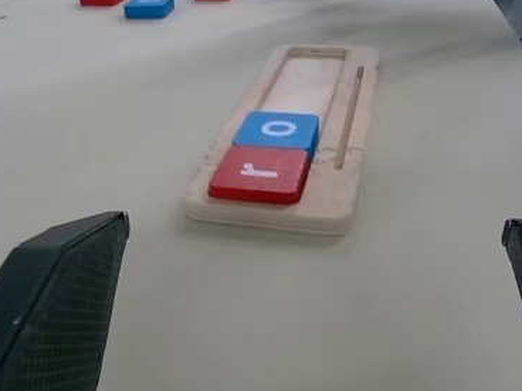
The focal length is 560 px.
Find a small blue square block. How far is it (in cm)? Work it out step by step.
Location: (265, 129)
Edges: (242, 125), (317, 135)
Size in pixels = sqrt((317 - 242)**2 + (135 - 125)**2) = 76 px
Actual size ~ 3.0 cm
Depth = focal length * actual size / size in pixels = 560 * 3.0 / 76 = 22.1 cm
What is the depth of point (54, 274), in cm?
7.0
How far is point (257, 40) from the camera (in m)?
0.352
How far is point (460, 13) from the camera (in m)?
0.379
